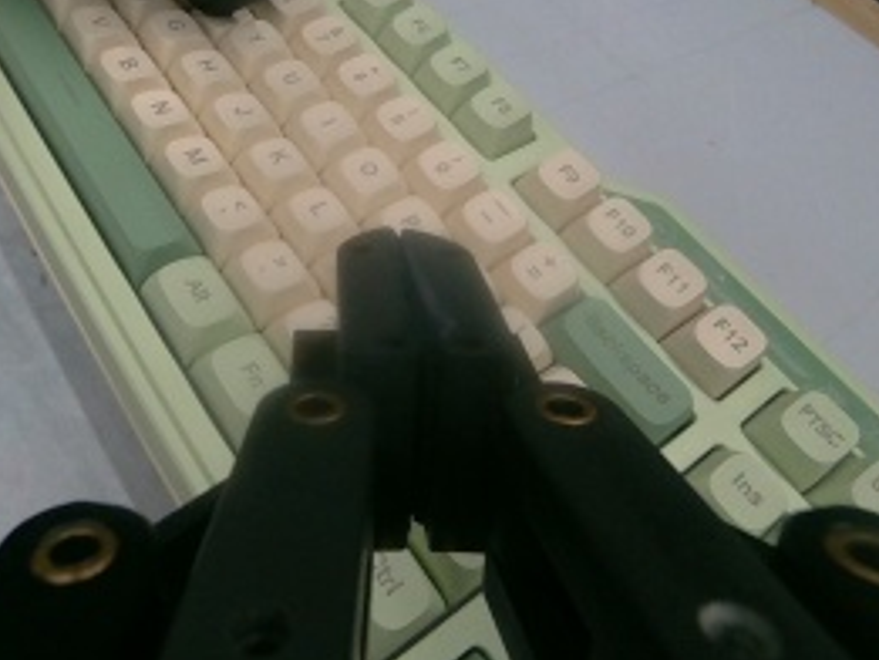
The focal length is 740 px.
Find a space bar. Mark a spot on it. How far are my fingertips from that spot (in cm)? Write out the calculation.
Where the fingertips would meet: at (396, 314), depth ≈ 11.2 cm
Space bar: at (139, 223), depth ≈ 17.1 cm
Forward = object depth - fingertip depth = 17.1 - 11.2 = 5.9 cm
Right of the fingertips ≈ -5.5 cm
Down from the fingertips ≈ -1.8 cm
Total distance = sqrt(forward^2 + right^2 + down^2) = sqrt(5.9^2 + (-5.5)^2 + (-1.8)^2) = 8.3 cm
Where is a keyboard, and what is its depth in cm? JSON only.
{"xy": [207, 143], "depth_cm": 18.9}
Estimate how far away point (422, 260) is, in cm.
10.6
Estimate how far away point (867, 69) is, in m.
0.340
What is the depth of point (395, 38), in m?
0.221
